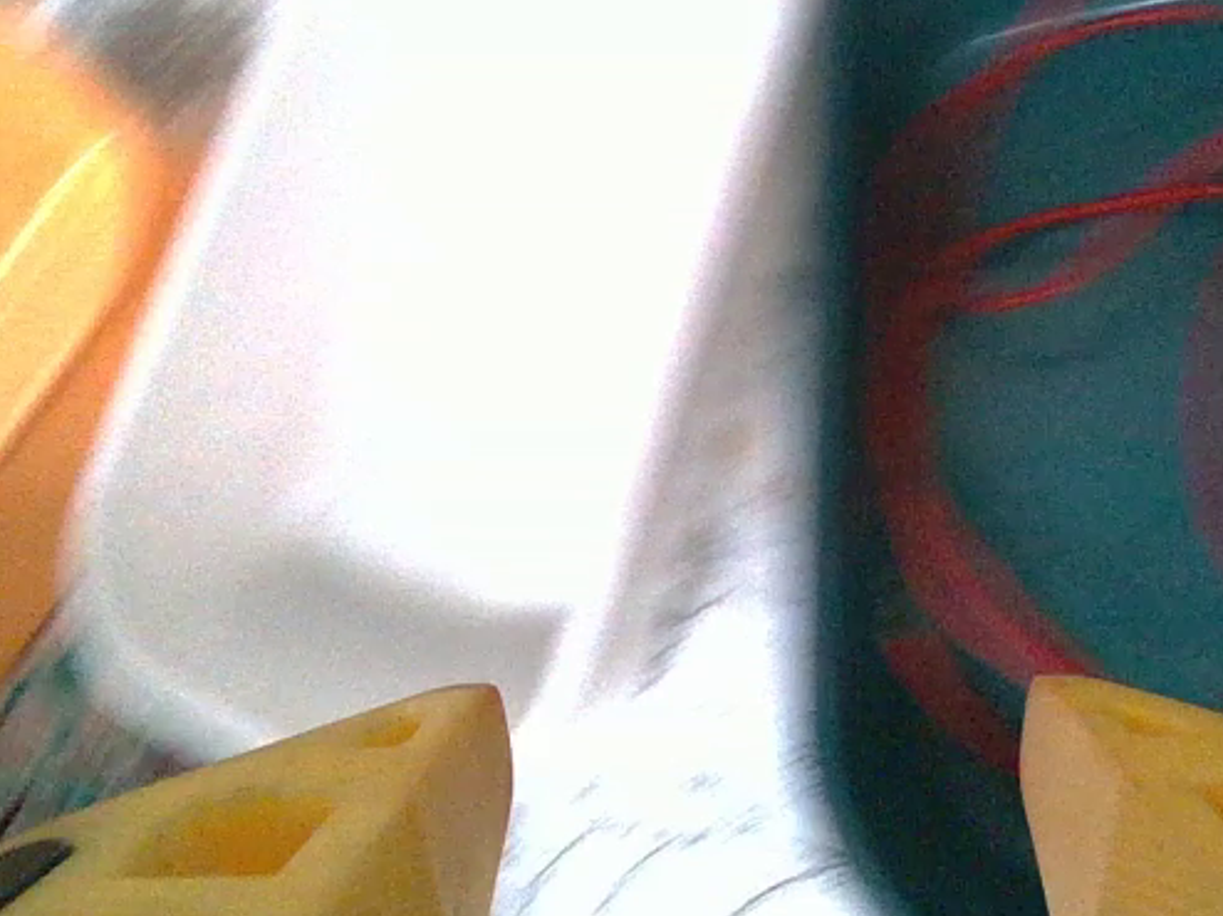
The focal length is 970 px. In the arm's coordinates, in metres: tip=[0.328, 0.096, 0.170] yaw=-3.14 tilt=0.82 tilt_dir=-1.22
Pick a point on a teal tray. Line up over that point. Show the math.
Teal tray: pixel (1070, 16)
Spot straight below the gripper: (982, 698)
Gap right in the picture: about 0.041 m
Gap up in the picture: about 0.175 m
Picture right, in the arm's axes = (cos(yaw), sin(yaw)) = (cos(-3.14), sin(-3.14)) = (-1.000, -0.002)
Picture up, in the arm's axes = (-sin(yaw), cos(yaw)) = (0.002, -1.000)
Move = gap right * picture right + gap up * picture up = 0.041 * (-1.000, -0.002) + 0.175 * (0.002, -1.000) = (-0.041, -0.175) m
New position = tip + move = (0.328, 0.096) + (-0.041, -0.175) = (0.287, -0.079) m
Distance to move = sqrt((-0.041)^2 + (-0.175)^2) = 0.180 m
Lined up already (within 0.02 m)? 0.180 >= 0.02, so no
